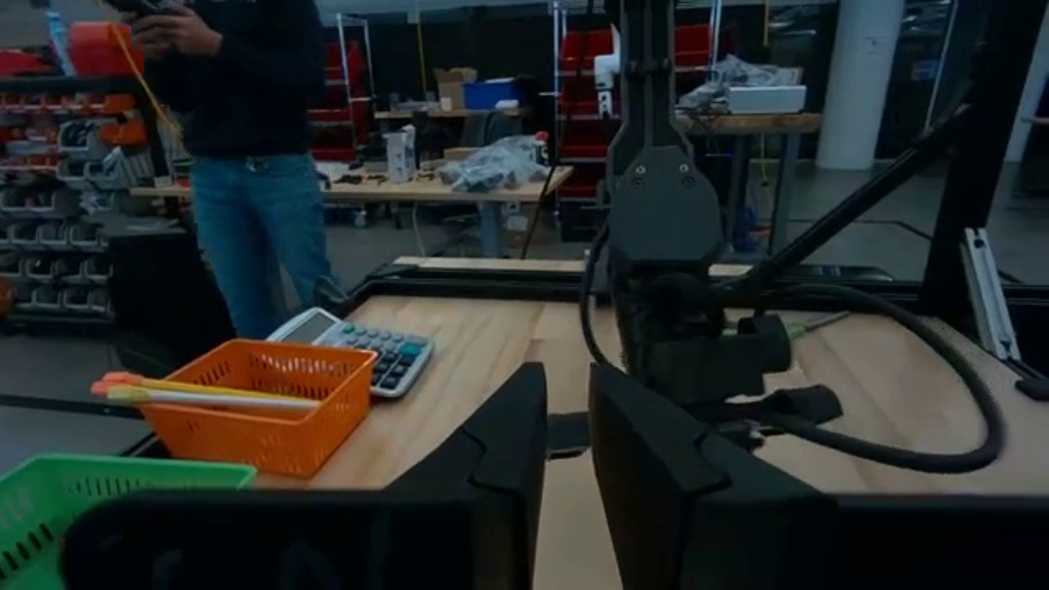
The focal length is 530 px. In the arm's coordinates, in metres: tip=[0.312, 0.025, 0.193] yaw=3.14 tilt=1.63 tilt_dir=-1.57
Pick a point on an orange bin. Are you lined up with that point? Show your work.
Orange bin: at (282, 441)
Where the gripper would land if lowered straight down: below the picture
Error right in the picture ≈ -0.188 m
Error up in the picture ≈ 0.232 m
Picture right, in the arm's axes = (cos(yaw), sin(yaw)) = (cos(3.14), sin(3.14)) = (-1.000, 0.002)
Picture up, in the arm's axes = (-sin(yaw), cos(yaw)) = (-0.002, -1.000)
Move = error right · picture right + error up · picture up = -0.188 · (-1.000, 0.002) + 0.232 · (-0.002, -1.000) = (0.188, -0.232) m
Target = tip + move = (0.312, 0.025) + (0.188, -0.232) = (0.500, -0.207) m
Distance to move = √(0.188² + (-0.232)²) = 0.299 m
Lined up (within 0.02 m)? 0.299 ≥ 0.02, so no
